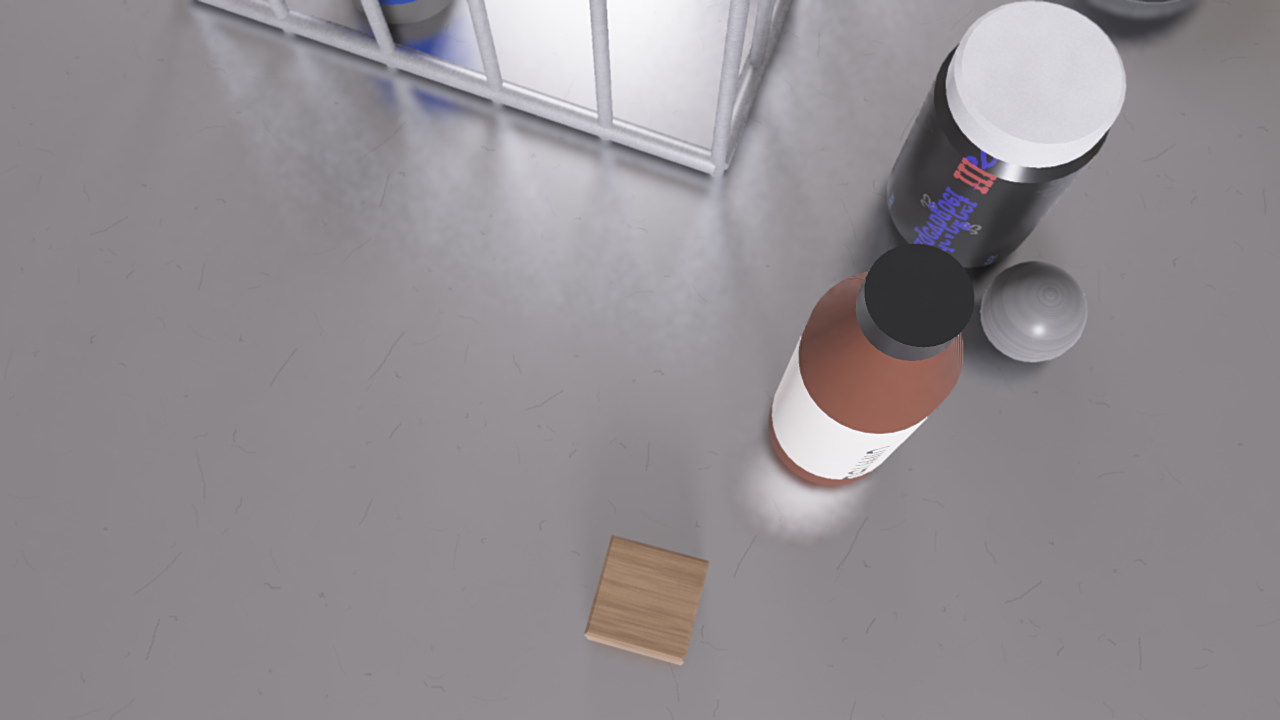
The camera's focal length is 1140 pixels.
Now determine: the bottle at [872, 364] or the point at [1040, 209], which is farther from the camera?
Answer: My answer is the point at [1040, 209].
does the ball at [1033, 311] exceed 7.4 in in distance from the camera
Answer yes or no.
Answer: Yes
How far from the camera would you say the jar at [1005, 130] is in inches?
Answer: It's roughly 14.8 in from the lens.
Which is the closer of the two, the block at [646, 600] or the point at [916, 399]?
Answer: The closer one is the point at [916, 399].
